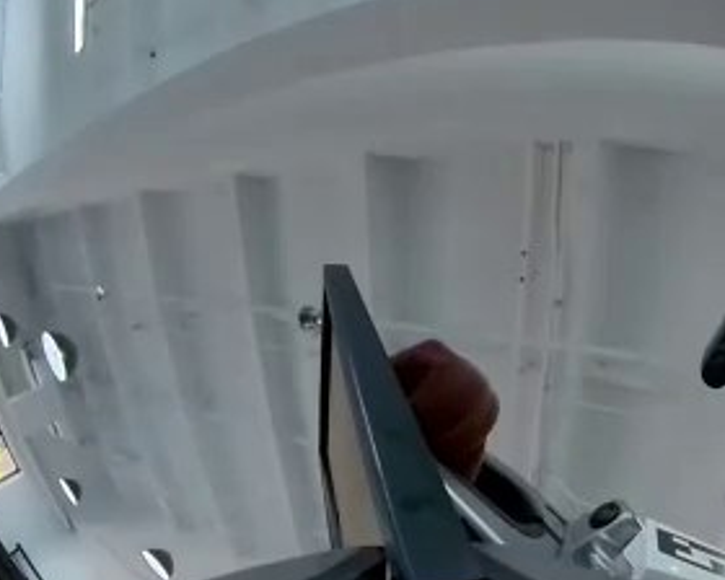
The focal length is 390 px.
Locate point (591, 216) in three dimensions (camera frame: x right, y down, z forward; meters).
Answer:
(1.272, -0.453, 2.010)

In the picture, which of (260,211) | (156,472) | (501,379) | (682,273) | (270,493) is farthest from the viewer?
(156,472)

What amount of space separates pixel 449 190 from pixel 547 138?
0.74 m

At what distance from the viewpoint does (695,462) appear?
187.0 cm

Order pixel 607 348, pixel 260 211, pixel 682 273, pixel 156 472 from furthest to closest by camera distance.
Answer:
1. pixel 156 472
2. pixel 260 211
3. pixel 607 348
4. pixel 682 273

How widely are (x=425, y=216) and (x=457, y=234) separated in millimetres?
266

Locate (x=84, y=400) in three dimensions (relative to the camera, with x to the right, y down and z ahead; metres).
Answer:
(-4.576, 1.624, 5.651)

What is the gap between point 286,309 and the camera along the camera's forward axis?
3607mm

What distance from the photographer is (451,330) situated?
108.71 inches

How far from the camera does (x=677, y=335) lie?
1891 millimetres

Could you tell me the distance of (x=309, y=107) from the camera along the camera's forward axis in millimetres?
1652

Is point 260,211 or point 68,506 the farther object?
point 68,506

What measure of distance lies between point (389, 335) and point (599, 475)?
1898 mm

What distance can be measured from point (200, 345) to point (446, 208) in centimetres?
317.6

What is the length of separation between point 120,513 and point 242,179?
237.85 inches

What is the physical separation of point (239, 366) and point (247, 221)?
60.39 inches

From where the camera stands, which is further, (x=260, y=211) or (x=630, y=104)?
(x=260, y=211)

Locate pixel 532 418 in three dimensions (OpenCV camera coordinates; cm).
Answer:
(115.7, 86.2, 242.7)

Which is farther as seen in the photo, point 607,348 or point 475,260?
point 475,260

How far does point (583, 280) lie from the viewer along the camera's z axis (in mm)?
2102

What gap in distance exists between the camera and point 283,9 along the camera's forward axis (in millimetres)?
3084

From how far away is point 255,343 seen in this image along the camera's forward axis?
12.640ft

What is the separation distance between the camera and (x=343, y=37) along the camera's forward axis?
1189 mm
